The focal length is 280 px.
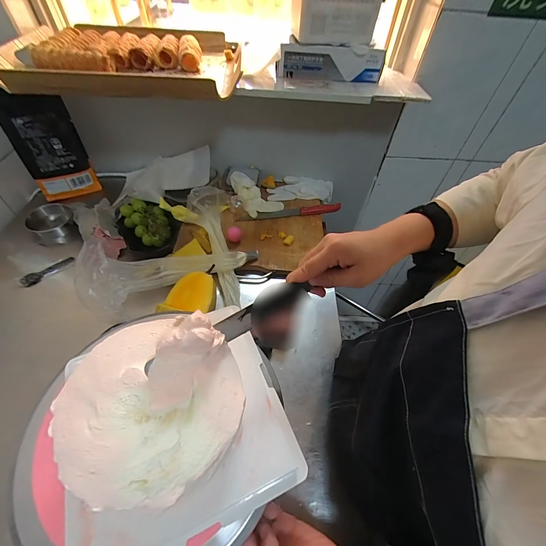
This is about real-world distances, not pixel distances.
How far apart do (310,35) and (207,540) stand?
77.9 centimetres

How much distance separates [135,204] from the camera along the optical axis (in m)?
0.65

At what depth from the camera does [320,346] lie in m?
0.54

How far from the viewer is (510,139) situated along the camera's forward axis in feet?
2.38

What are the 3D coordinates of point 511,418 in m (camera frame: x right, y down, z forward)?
(0.154, 0.093, 0.178)

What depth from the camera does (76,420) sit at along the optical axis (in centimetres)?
23.6

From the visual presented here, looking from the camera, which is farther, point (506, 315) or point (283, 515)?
point (283, 515)

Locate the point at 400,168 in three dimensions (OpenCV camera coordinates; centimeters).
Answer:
(36.2, -29.8, 78.7)

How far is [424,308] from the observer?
251 millimetres

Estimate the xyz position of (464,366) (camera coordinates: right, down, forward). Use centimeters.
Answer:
(14.2, 6.9, 20.5)

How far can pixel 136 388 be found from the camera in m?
0.25

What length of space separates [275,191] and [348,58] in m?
0.34

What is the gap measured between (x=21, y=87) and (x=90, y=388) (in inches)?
20.32

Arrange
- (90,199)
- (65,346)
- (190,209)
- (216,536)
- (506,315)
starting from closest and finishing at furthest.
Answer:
1. (506,315)
2. (216,536)
3. (65,346)
4. (190,209)
5. (90,199)

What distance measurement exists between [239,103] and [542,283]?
0.61m

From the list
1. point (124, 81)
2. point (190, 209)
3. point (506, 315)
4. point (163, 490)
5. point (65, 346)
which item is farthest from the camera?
point (190, 209)

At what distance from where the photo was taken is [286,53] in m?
0.57

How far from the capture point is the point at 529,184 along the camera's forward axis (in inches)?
10.07

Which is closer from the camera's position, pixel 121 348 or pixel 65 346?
pixel 121 348

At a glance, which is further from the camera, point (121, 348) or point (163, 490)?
point (121, 348)

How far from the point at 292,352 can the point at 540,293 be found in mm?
396

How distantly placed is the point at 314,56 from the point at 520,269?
0.58m

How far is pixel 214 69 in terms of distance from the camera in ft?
1.90
